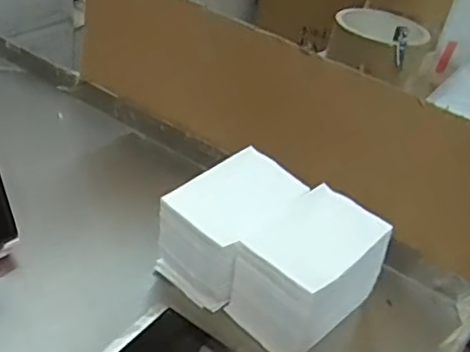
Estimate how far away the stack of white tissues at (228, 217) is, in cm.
48.5
